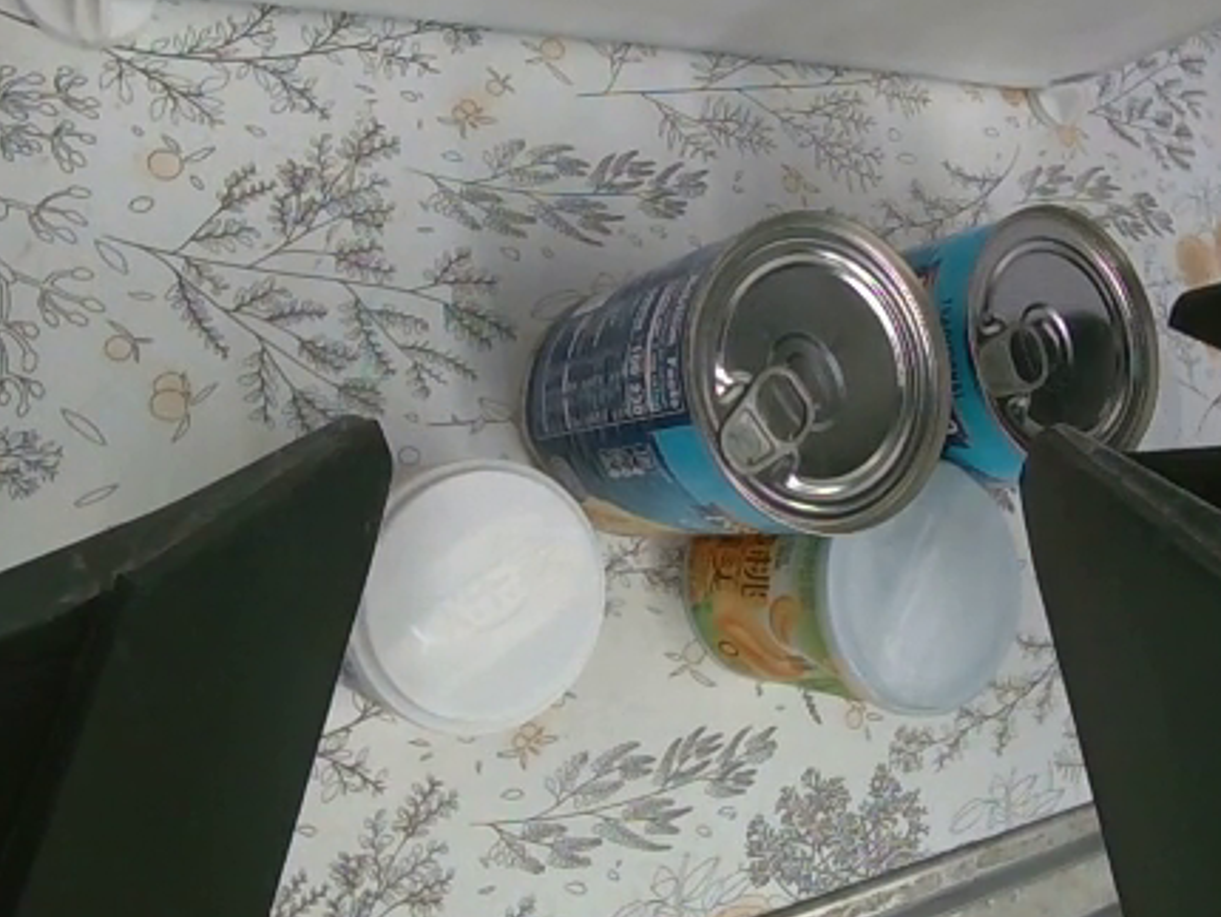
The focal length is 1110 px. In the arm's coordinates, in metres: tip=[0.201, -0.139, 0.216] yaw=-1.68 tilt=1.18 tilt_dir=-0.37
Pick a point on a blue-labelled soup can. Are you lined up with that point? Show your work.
Blue-labelled soup can: at (753, 387)
Where the gripper would land, going straight down: (329, 511)
Gap right in the picture ≈ 0.079 m
Gap up in the picture ≈ 0.029 m
Picture right, in the arm's axes = (cos(yaw), sin(yaw)) = (cos(-1.68), sin(-1.68)) = (-0.109, -0.994)
Picture up, in the arm's axes = (-sin(yaw), cos(yaw)) = (0.994, -0.109)
Move = gap right · picture right + gap up · picture up = 0.079 · (-0.109, -0.994) + 0.029 · (0.994, -0.109) = (0.020, -0.082) m
Target = tip + move = (0.201, -0.139) + (0.020, -0.082) = (0.221, -0.221) m
Length of the move = √(0.020² + (-0.082)²) = 0.084 m
Lined up (within 0.02 m)? 0.084 ≥ 0.02, so no
